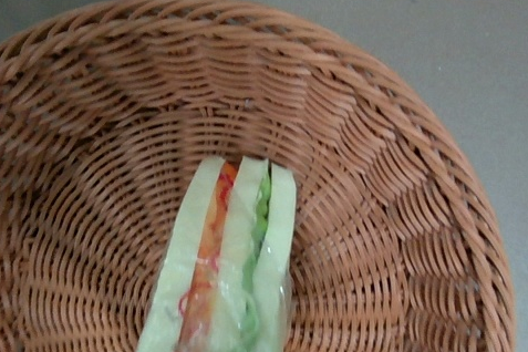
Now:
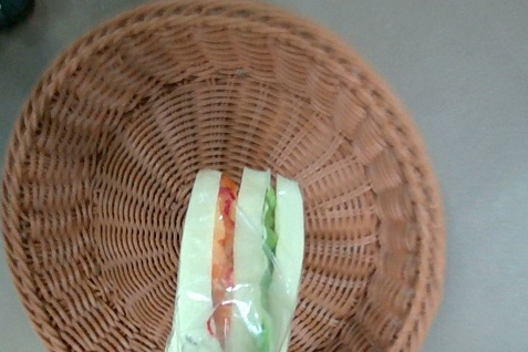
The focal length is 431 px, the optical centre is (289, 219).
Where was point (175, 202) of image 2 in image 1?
[142, 266]
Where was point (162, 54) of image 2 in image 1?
[145, 68]
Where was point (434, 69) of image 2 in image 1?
[489, 127]
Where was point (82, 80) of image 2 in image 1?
[23, 90]
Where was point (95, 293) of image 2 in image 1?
out of view
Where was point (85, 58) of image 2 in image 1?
[32, 60]
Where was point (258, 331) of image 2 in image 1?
moved
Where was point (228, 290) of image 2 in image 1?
moved
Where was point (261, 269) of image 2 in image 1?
moved
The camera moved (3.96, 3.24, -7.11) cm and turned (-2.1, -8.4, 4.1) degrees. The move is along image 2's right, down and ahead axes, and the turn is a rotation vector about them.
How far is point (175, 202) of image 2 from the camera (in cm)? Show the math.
In image 1: (142, 266)
Lens distortion: small
Without the rotation = (142, 266) rotated by (2.1, 8.4, -4.1) degrees = (213, 256)
Shift in y = 256 − 202 = 54 px
Pixels from centre = 256 − 219 = 37 px
Depth = (focal length × move down − pixels from centre × move ahead) ÷ shift = (431 × 3.24 − 37 × (-7.11)) ÷ 54 = (1396.44 − (-263.07)) ÷ 54 = 1659.51 ÷ 54 = 30.7 cm
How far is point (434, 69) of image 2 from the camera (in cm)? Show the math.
In image 1: (489, 127)
Lens distortion: small
Without the rotation = (489, 127) rotated by (2.1, 8.4, -4.1) degrees = (566, 84)
Shift in x = 566 − 434 = 132 px
Pixels from centre = 566 − 289 = 277 px
Depth = (focal length × move right − pixels from centre × move ahead) ÷ shift = (431 × 3.96 − 277 × (-7.11)) ÷ 132 = (1706.76 − (-1969.47)) ÷ 132 = 3676.23 ÷ 132 = 27.9 cm
